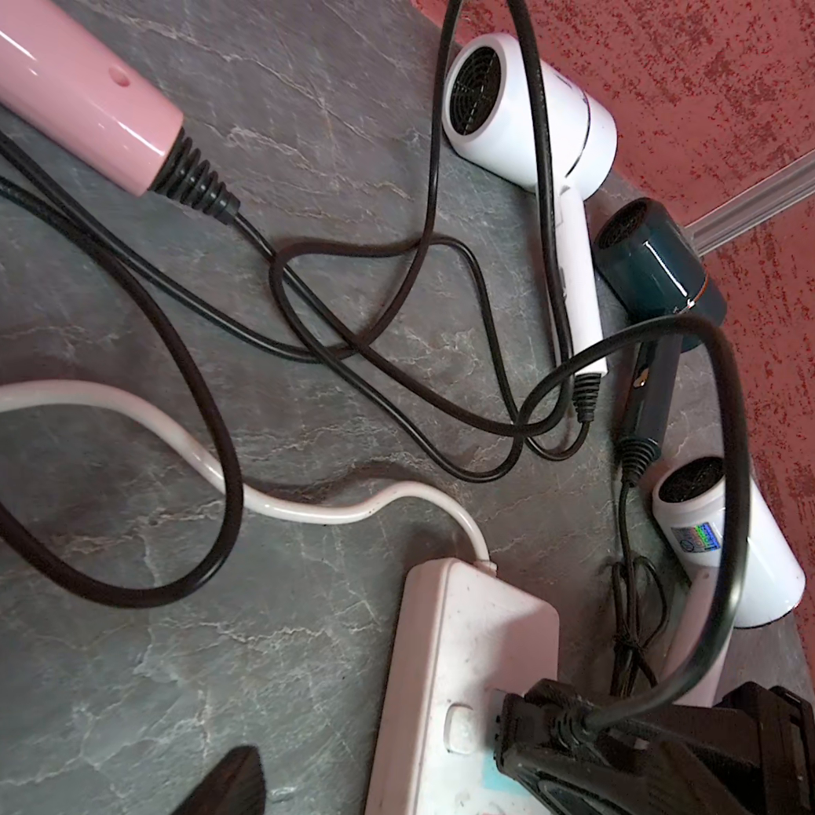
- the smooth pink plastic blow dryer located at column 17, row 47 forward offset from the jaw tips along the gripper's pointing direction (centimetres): 12.2
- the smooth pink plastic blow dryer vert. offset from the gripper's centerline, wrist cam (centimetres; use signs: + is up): +12.0
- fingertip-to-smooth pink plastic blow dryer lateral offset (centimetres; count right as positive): -12.4
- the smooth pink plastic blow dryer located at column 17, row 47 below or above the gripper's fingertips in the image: above
